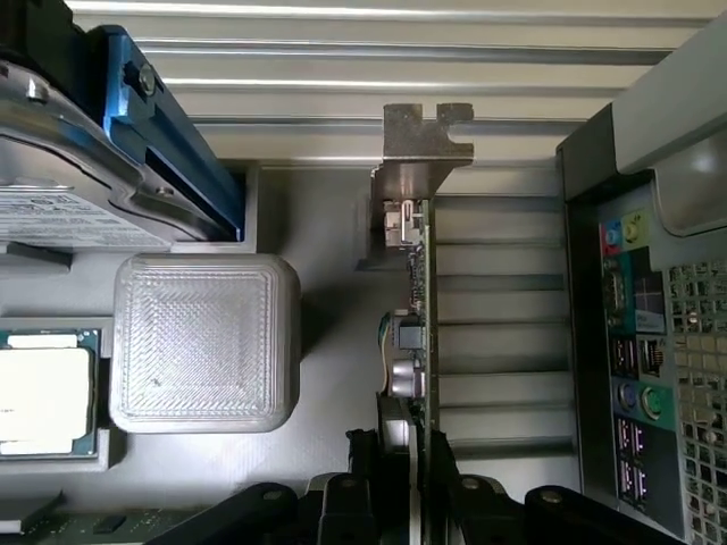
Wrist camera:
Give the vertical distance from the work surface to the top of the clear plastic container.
5.6 inches
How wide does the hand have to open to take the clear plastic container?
1.1 inches
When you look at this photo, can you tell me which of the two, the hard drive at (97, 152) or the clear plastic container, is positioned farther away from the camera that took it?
The hard drive
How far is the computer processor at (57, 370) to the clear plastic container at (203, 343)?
6.2 inches
